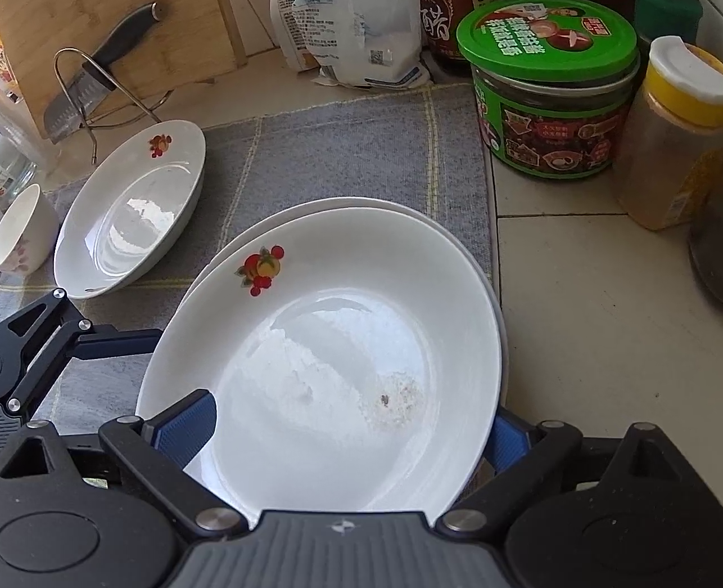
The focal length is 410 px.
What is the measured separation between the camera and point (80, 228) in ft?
1.081

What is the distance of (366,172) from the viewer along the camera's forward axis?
0.263 metres

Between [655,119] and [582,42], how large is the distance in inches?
2.08

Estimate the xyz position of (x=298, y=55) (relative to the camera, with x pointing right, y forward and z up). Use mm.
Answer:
(-54, 330, 215)

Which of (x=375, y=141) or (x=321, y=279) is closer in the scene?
(x=321, y=279)

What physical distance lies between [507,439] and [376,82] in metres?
0.269

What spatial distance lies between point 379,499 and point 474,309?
0.076 m

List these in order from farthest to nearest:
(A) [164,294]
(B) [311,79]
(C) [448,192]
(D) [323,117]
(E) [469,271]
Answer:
(B) [311,79] → (D) [323,117] → (A) [164,294] → (C) [448,192] → (E) [469,271]

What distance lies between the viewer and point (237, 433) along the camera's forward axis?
0.587 ft

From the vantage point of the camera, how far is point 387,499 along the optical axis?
137 mm

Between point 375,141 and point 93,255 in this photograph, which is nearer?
point 375,141

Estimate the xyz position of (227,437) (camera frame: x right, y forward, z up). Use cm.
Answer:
(-6.2, 18.0, -6.7)

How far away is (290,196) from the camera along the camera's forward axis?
28.0 cm

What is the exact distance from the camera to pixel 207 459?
0.174 metres

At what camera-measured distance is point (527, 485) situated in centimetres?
6.8

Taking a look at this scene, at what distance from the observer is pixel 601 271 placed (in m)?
0.193

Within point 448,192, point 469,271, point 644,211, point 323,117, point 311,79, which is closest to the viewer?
point 469,271

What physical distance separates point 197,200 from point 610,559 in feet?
1.019

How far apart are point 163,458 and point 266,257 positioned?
139 mm

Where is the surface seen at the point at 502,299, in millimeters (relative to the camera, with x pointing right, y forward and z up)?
(72, 204, -2)

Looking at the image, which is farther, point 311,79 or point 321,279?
point 311,79

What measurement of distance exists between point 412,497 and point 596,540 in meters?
0.090

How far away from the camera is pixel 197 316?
0.658 ft
